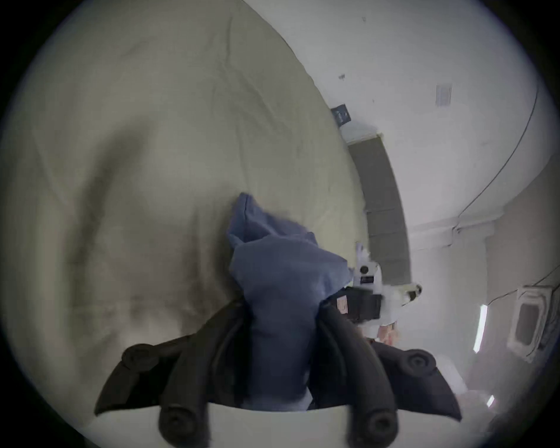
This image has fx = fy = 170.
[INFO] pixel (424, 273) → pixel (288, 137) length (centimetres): 567
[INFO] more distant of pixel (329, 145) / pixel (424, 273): pixel (424, 273)
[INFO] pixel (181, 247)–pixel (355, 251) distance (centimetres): 72
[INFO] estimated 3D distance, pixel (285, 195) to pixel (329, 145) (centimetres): 44
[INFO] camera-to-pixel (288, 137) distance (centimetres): 25
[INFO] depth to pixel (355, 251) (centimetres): 69
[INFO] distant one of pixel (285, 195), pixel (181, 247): pixel (285, 195)
